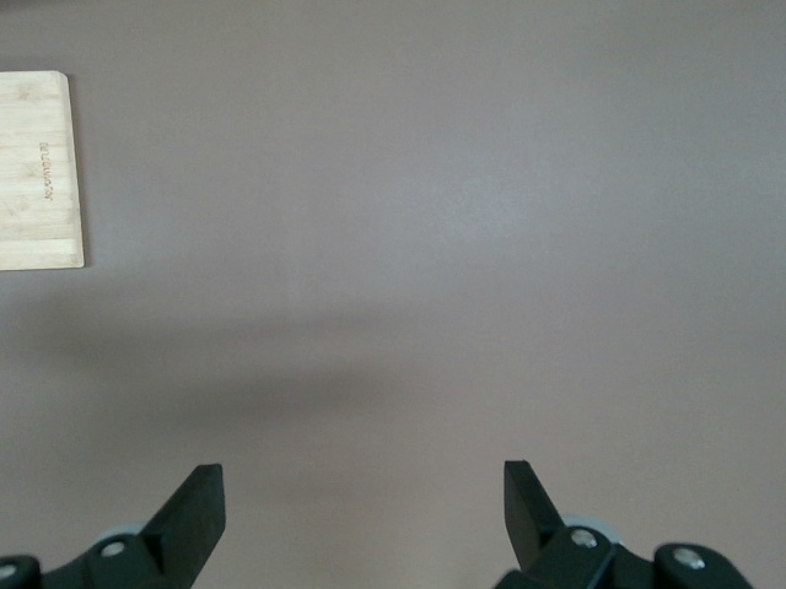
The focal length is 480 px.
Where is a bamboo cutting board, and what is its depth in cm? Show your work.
Location: (39, 193)
Edges: (41, 71), (41, 268)
Apparent span = 268 - 71 = 197 px
True span ≈ 24.2 cm
Distance from the camera = focal length × true span / apparent span = 480 × 24.2 / 197 = 59.0 cm
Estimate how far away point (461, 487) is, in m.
0.633
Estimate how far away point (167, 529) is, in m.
0.114
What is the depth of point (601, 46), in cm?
57.9
